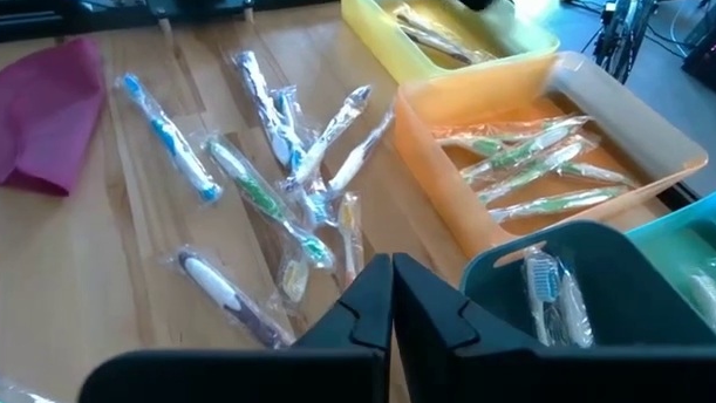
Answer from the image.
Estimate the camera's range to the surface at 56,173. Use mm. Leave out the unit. 312
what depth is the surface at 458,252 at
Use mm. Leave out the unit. 334
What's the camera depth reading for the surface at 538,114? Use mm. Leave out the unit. 461
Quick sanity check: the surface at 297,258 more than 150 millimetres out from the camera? yes
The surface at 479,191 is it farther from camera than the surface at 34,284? yes
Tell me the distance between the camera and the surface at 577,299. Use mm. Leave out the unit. 262
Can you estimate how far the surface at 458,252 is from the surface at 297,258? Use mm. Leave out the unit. 141
